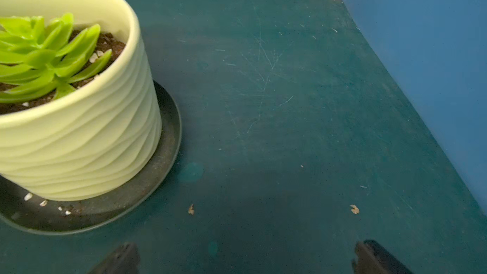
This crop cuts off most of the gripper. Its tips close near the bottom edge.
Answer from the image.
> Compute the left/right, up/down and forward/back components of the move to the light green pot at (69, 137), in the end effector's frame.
Left by 0.086 m, then up by 0.033 m, then forward by 0.041 m
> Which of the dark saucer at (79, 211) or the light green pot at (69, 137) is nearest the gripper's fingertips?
The light green pot
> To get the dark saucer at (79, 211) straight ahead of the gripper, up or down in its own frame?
Down
